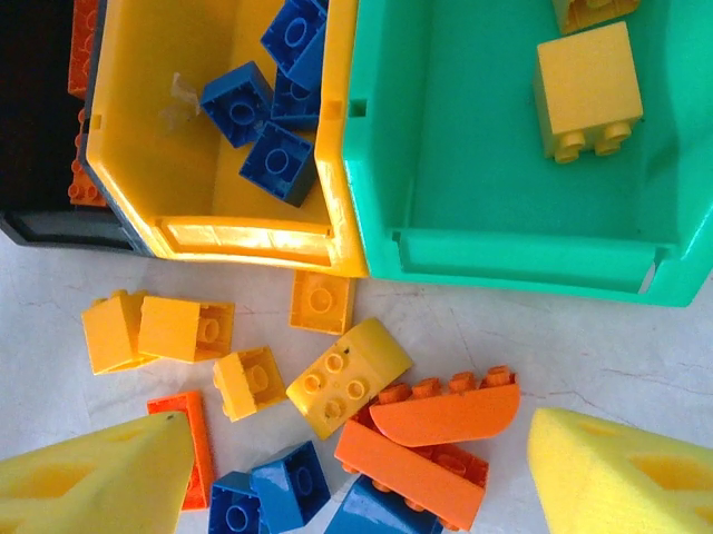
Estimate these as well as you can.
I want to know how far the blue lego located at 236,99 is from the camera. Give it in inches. 8.8 inches
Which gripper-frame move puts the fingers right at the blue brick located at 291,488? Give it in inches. left by 1.2 inches; down by 4.3 inches; forward by 2.7 inches
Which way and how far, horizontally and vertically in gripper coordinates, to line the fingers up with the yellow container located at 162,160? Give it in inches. left by 3.8 inches; up by 1.0 inches
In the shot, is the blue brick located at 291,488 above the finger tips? no
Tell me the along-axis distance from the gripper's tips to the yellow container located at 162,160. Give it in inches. 5.8 inches
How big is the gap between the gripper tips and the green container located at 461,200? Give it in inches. 5.8 inches
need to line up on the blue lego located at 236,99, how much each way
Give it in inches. left by 2.4 inches; up by 2.0 inches
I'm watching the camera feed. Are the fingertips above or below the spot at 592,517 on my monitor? above
